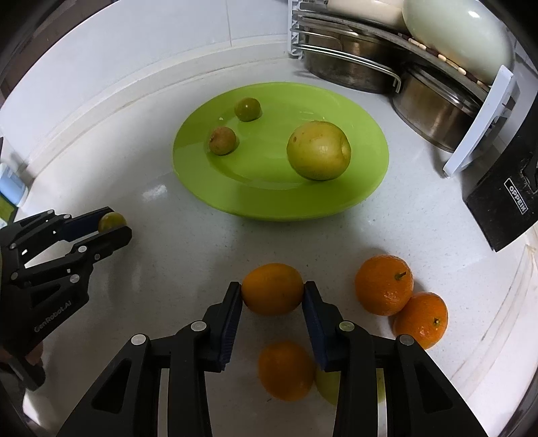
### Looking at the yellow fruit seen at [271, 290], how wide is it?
Maybe 3.3 centimetres.

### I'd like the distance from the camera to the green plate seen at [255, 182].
That's 16.9 centimetres.

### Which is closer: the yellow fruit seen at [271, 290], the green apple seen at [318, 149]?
The yellow fruit.

